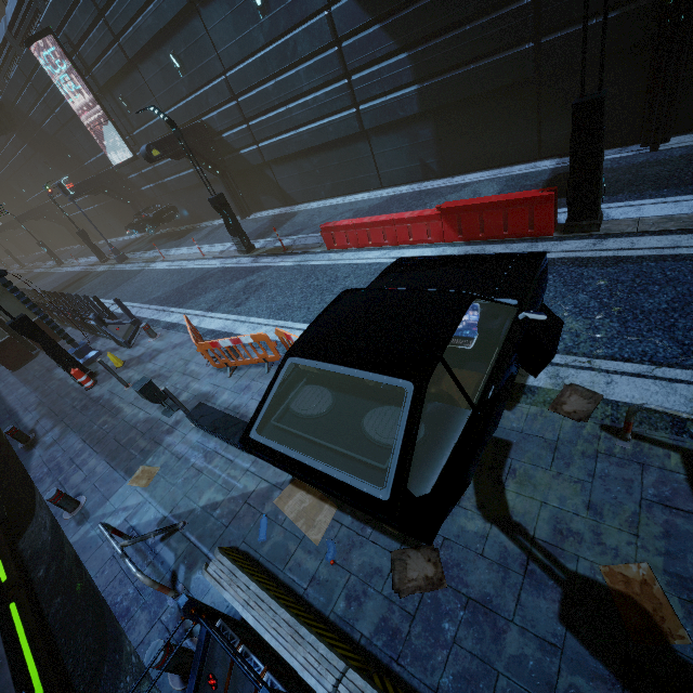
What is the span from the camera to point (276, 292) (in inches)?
424

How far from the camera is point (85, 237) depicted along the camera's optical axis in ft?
79.7

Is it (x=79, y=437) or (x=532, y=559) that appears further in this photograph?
(x=79, y=437)

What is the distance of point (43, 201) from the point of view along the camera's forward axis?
3778 centimetres

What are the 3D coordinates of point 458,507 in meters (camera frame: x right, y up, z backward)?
(1.36, -1.96, -4.21)

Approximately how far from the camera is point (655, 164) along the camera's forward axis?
27.8ft

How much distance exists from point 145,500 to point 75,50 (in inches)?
998

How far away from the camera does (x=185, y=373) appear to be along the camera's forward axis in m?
9.06

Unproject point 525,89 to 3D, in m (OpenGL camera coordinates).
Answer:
(5.26, 7.54, -10.16)

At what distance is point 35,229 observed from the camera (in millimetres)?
44000

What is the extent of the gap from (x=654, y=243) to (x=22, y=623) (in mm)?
13449

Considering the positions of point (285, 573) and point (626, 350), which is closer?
point (285, 573)

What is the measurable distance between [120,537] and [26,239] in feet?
224

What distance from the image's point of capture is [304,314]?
29.9ft

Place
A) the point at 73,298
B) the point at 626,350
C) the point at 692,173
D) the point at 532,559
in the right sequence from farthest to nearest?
the point at 73,298, the point at 692,173, the point at 626,350, the point at 532,559

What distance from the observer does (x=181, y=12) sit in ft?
46.2

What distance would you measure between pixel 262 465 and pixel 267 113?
15678 millimetres

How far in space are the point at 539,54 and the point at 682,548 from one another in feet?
38.6

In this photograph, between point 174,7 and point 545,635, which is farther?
point 174,7

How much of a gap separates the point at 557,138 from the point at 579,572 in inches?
468

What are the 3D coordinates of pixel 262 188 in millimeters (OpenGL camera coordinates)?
(-4526, 8497, -18688)

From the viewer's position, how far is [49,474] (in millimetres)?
7828

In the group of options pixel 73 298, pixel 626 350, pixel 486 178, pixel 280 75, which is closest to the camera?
pixel 626 350
